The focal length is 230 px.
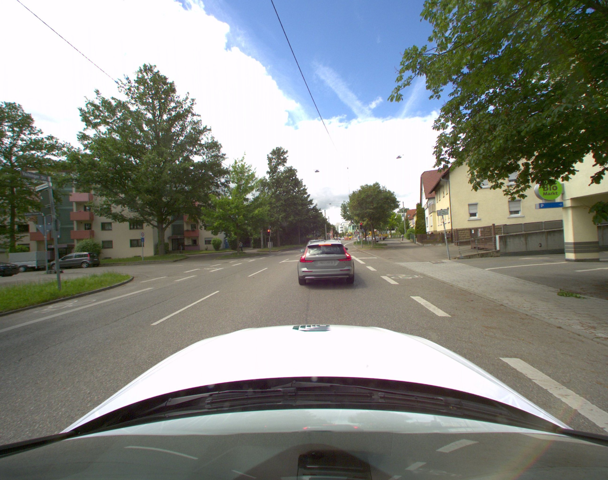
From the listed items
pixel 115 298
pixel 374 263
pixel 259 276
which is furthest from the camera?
pixel 374 263

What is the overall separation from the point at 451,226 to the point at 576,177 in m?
15.2

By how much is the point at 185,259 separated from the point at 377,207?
74.4 feet

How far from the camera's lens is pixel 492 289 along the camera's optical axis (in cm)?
640

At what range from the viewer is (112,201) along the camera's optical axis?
1200 inches

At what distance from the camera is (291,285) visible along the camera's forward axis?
7613 millimetres

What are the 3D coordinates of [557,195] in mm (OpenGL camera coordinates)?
(11818, 2032, -10783)

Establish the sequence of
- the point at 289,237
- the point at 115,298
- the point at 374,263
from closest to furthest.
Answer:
1. the point at 115,298
2. the point at 374,263
3. the point at 289,237

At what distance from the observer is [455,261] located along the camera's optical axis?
476 inches

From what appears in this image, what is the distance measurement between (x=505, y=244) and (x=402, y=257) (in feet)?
18.9

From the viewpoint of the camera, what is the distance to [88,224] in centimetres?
3519

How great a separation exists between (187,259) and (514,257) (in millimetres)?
29398

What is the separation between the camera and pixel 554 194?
424 inches

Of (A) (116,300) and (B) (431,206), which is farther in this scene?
(B) (431,206)

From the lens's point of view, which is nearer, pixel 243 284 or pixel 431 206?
pixel 243 284

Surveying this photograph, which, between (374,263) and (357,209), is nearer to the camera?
(374,263)

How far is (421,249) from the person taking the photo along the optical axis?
20.6m

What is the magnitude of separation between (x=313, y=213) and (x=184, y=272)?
38087 millimetres

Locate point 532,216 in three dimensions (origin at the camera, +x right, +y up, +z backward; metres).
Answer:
(21.03, 2.08, -21.32)

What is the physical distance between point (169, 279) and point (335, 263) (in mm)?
8941

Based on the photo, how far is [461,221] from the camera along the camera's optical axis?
23.4 m

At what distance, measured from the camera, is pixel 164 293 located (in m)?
7.69

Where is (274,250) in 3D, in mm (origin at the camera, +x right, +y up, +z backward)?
(-5095, -1768, -34419)
